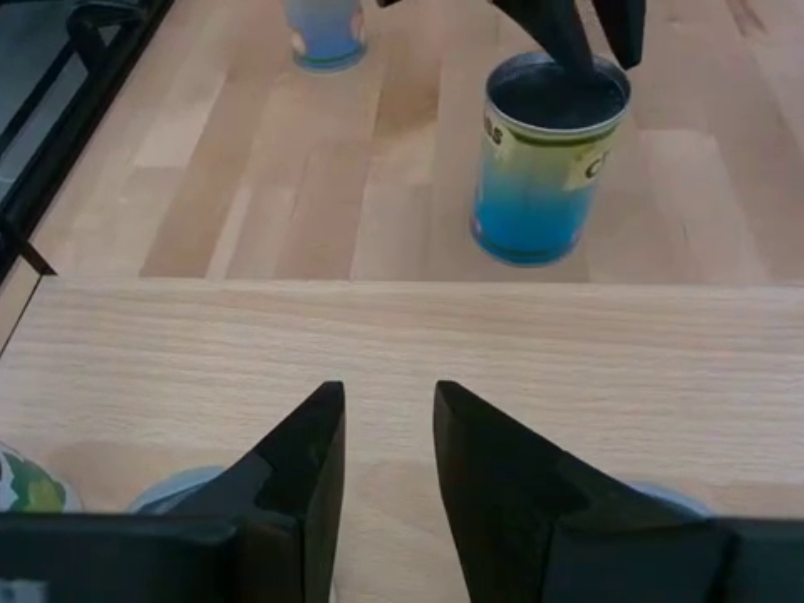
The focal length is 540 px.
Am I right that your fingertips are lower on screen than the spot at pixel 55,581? no
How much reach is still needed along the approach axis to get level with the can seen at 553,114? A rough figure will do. 17 cm
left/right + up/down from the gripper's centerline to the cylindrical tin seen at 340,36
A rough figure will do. 1 cm to the left, then 11 cm up
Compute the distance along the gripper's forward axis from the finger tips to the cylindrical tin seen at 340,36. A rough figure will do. 40 cm
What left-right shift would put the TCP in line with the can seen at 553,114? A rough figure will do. 9 cm to the right
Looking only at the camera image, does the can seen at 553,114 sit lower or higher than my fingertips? higher
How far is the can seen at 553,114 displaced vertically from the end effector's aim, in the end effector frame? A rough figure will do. 5 cm up
